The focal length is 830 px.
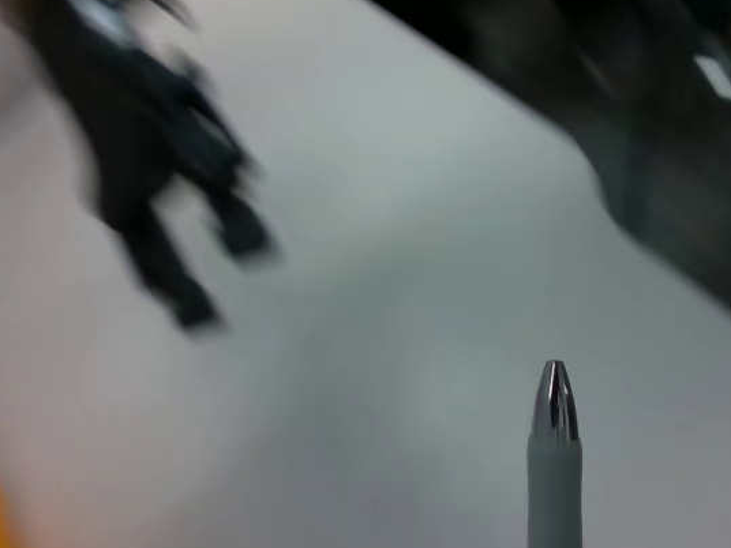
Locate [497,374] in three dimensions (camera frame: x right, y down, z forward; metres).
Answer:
(0.061, 0.047, 0.387)

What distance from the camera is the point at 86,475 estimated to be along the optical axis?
441mm

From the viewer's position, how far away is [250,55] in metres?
0.57

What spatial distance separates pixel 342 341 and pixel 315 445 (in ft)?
0.18

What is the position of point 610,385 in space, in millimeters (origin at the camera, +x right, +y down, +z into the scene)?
(106, 48, 364)

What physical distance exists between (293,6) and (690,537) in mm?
424

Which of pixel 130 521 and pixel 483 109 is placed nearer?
pixel 130 521

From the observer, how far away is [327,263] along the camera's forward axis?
45.7 centimetres

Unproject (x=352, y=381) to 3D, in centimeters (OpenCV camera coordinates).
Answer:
(-0.6, 5.4, 41.3)

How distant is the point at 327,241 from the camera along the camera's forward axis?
46.4cm

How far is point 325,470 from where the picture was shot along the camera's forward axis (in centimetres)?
39.3

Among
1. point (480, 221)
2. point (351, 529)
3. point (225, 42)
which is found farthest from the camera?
point (225, 42)

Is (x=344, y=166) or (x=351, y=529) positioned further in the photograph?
(x=344, y=166)

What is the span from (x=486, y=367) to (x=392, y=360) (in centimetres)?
4.8

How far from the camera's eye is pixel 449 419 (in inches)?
15.12

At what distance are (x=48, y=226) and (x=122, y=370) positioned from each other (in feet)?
0.47

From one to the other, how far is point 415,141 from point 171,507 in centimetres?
24.0

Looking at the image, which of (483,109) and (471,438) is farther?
(483,109)

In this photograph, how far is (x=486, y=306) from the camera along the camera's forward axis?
1.337 ft

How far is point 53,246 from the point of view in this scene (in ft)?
1.79

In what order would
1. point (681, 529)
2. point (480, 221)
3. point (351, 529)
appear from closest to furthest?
point (681, 529) → point (351, 529) → point (480, 221)

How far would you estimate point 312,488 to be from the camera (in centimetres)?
39.1

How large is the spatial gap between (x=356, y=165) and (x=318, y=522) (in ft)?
0.68
